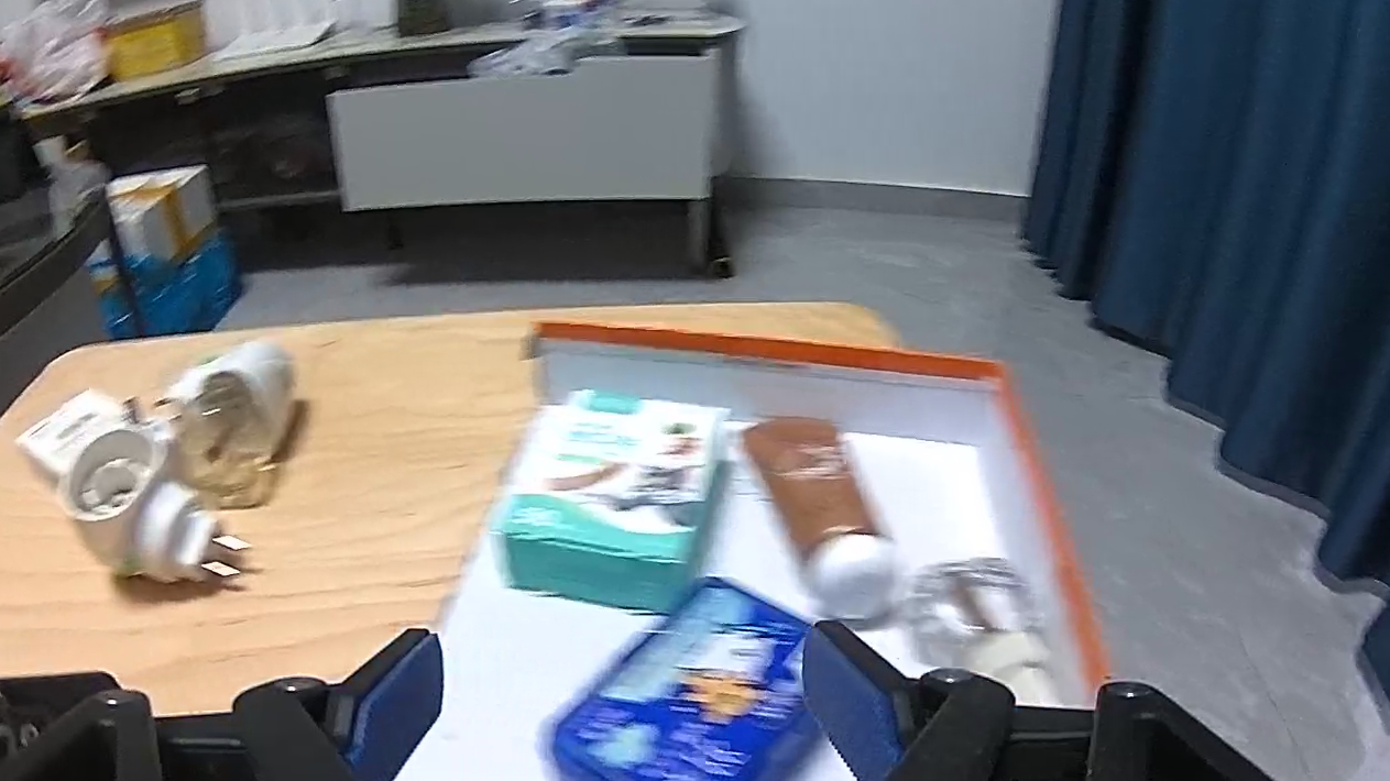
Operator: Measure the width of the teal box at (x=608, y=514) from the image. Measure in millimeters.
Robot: 75 mm.
